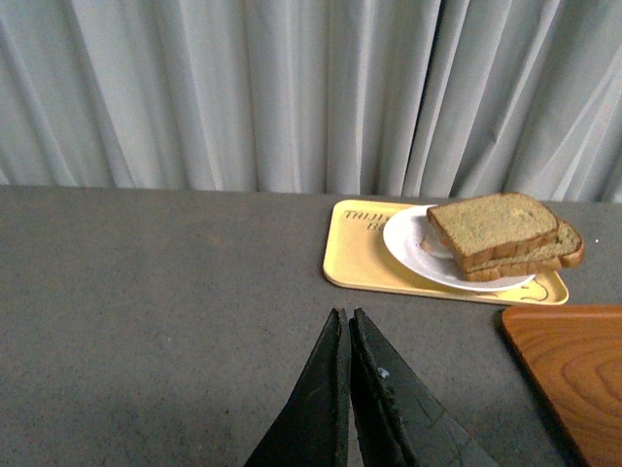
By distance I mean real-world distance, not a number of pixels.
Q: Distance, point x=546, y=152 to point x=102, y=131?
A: 753 mm
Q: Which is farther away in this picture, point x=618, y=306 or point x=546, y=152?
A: Point x=546, y=152
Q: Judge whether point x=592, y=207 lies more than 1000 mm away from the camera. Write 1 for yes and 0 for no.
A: 0
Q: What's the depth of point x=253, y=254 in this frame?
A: 557 mm
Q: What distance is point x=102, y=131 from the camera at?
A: 655 mm
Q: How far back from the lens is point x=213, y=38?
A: 591 mm
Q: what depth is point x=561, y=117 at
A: 611 mm
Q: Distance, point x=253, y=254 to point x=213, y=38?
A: 338 mm
